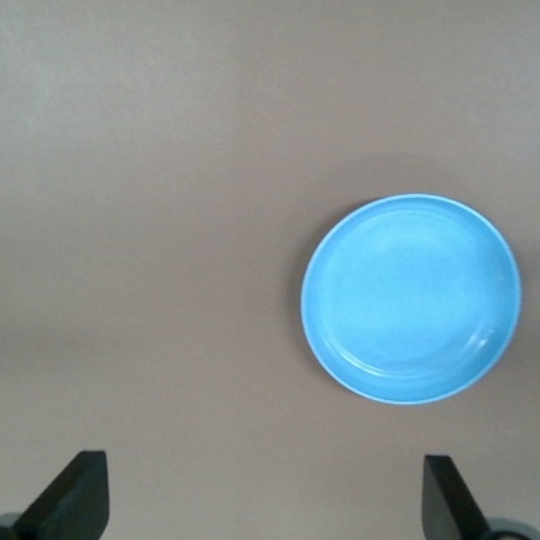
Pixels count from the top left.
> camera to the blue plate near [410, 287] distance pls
The distance from the camera to the blue plate near [410, 287] is 494mm.
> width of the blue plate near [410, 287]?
To fit around the blue plate near [410, 287], the fingers should spread 196mm.
